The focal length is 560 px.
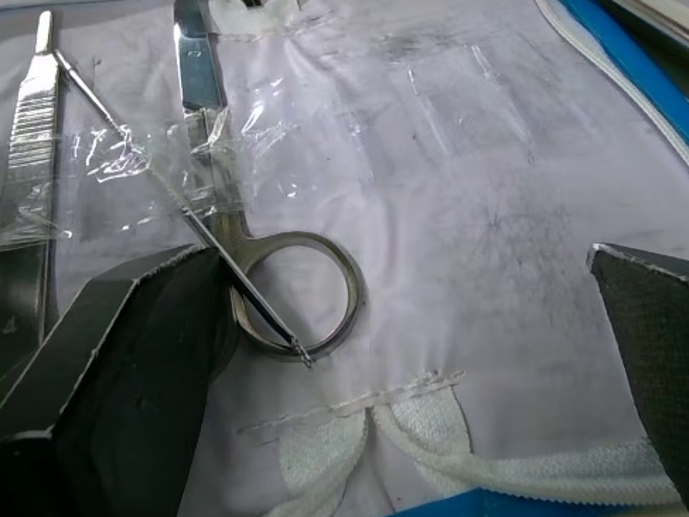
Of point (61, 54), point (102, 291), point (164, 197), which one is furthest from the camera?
point (61, 54)

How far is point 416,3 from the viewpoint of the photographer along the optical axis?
0.493 feet

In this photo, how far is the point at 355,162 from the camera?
0.119 metres

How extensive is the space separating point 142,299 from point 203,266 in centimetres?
2.5

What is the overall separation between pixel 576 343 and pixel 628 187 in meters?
0.038

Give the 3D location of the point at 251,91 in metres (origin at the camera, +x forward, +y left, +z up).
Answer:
(0.133, 0.023, 0.041)

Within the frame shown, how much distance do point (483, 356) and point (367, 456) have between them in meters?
0.026

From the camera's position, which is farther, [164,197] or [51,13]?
[51,13]

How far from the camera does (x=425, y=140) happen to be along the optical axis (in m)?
0.122

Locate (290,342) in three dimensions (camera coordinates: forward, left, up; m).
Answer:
(0.098, 0.009, -0.015)

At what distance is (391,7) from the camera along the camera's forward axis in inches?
5.89

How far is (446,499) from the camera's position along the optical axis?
0.082 m

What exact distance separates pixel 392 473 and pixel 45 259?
0.242ft

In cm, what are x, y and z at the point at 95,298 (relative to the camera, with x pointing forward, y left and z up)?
(6.9, 3.1, -0.5)

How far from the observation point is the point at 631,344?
0.084 m

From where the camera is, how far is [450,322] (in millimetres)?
99

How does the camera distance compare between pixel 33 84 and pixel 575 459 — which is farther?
pixel 33 84

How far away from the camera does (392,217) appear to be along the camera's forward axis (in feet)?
0.364

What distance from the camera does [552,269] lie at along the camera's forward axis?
10.4 cm

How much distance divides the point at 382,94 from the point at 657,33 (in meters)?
0.069

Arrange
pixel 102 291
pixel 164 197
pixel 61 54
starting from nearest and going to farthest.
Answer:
pixel 102 291 → pixel 164 197 → pixel 61 54

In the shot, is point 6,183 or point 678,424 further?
point 6,183

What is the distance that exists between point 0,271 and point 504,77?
0.383ft
